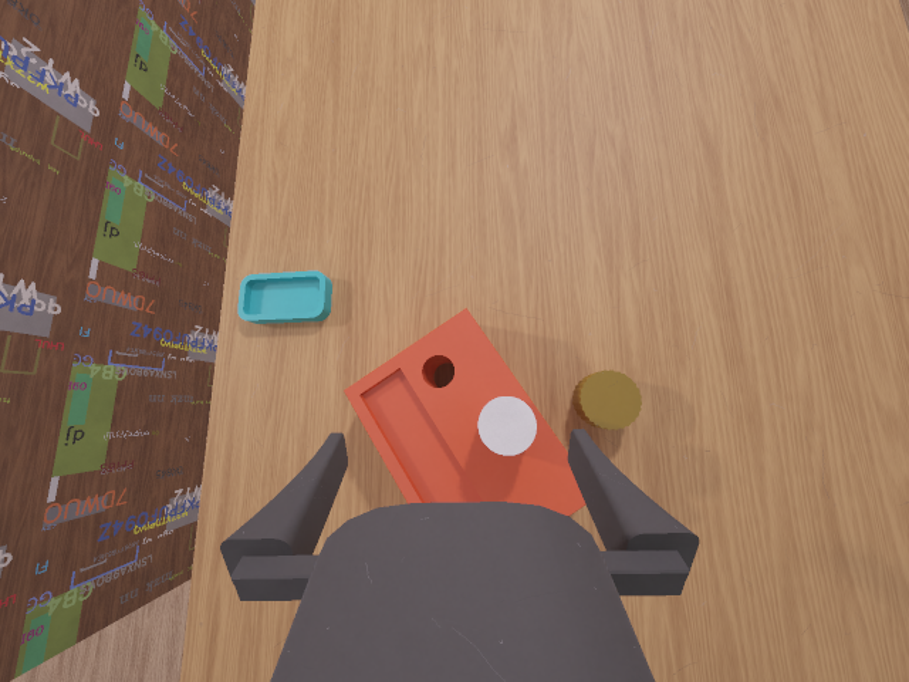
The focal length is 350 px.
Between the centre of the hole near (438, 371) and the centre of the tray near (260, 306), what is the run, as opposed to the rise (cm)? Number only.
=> 15.9
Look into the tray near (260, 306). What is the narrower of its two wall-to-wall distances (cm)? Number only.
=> 3.2
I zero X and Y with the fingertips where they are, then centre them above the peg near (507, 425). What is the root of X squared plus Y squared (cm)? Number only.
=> 2.1
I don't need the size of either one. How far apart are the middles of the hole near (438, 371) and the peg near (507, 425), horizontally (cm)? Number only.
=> 5.6
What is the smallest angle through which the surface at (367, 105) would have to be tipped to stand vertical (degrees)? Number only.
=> 90
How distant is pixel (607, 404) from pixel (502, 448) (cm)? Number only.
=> 9.3
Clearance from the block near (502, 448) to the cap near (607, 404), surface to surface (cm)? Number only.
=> 2.6
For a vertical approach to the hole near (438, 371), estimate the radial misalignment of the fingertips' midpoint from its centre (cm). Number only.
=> 4.5
